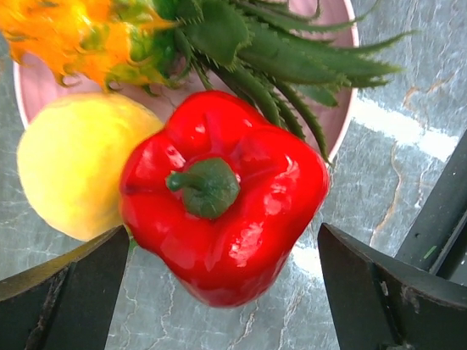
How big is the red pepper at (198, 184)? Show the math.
Real span ≈ 6.5 cm
Endpoints: (140, 145), (291, 248)
Span in pixels = sqrt((291 - 140)^2 + (248 - 145)^2) = 183 px
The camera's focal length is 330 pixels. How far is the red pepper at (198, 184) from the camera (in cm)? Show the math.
Distance = focal length * real span / span in pixels = 330 * 6.5 / 183 = 11.7 cm
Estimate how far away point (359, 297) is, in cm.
10.3
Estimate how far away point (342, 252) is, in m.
0.118
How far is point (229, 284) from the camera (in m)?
0.106
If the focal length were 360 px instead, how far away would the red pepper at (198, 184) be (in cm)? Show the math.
Distance = focal length * real span / span in pixels = 360 * 6.5 / 183 = 12.8 cm
